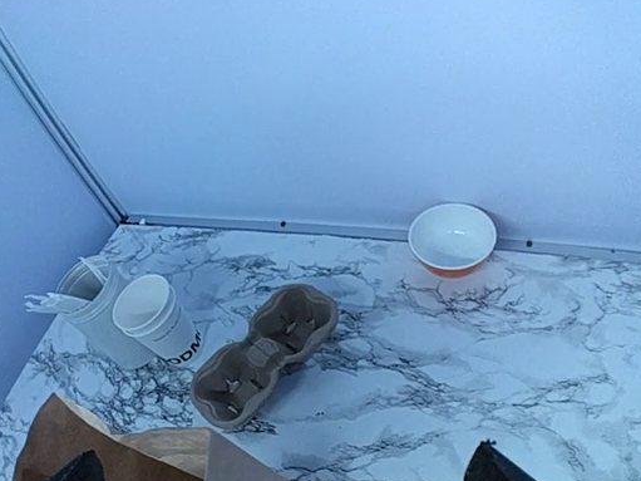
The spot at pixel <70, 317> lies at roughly 50.6 centimetres from the camera.
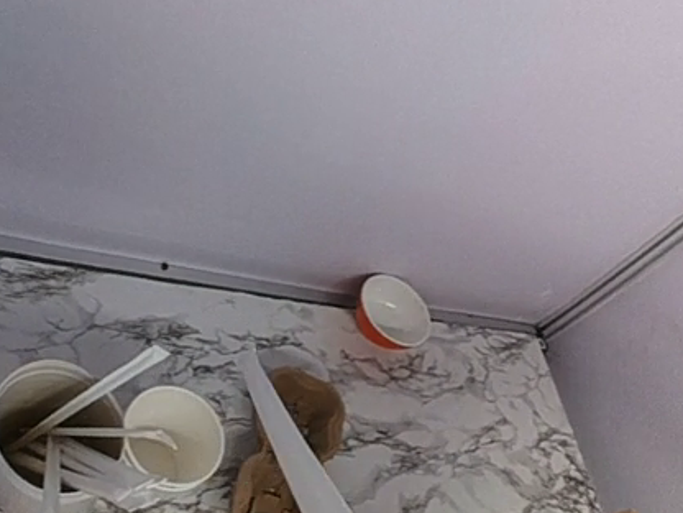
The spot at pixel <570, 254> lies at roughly 87.8 centimetres from the camera.
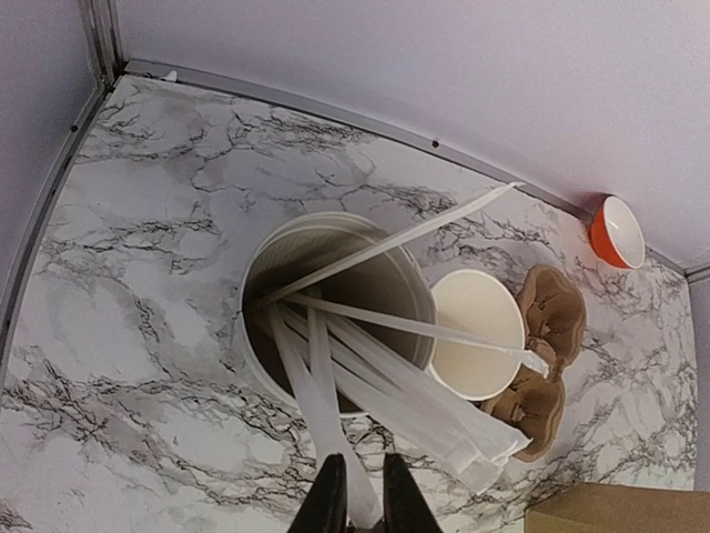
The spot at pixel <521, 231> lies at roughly 46.0 centimetres from the camera.
